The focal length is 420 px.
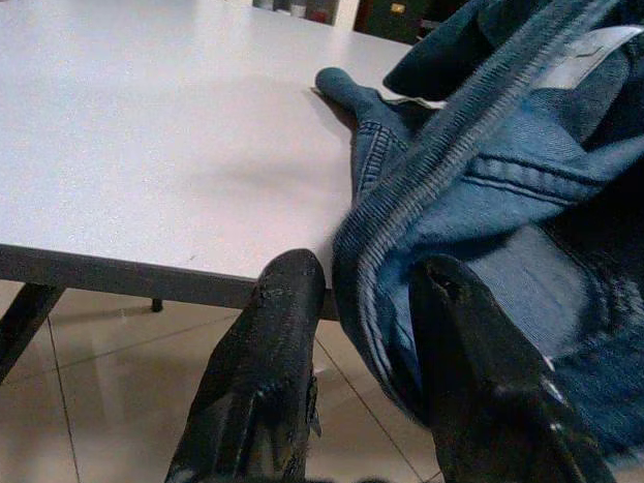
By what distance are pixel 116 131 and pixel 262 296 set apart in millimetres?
189

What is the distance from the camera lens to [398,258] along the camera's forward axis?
0.319 ft

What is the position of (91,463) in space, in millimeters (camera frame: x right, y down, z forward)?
(-411, 396, 745)

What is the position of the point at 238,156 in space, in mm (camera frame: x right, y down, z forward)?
(-45, -46, 227)

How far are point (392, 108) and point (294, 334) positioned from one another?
0.816 ft

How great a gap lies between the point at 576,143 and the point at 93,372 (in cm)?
94.8

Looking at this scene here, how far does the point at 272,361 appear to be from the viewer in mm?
61

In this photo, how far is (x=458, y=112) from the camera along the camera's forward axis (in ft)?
0.359

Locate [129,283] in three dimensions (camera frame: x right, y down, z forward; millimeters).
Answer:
(-70, 16, 153)

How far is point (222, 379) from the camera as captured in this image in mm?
60

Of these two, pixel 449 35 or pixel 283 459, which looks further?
pixel 449 35

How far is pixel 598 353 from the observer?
10.8cm

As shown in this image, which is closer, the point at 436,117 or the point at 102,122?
the point at 436,117

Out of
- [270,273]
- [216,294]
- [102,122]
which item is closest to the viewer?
[270,273]

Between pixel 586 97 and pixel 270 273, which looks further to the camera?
pixel 586 97

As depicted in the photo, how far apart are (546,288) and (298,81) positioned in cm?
30.9

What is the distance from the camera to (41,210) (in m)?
0.160

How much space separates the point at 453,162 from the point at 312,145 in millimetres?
168

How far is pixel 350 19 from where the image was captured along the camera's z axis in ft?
3.374

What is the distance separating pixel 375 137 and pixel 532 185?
121mm

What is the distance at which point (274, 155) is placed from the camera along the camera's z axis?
0.234 m

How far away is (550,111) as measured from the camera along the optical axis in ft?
0.475

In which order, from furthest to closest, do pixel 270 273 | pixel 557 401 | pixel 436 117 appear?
pixel 436 117 → pixel 270 273 → pixel 557 401
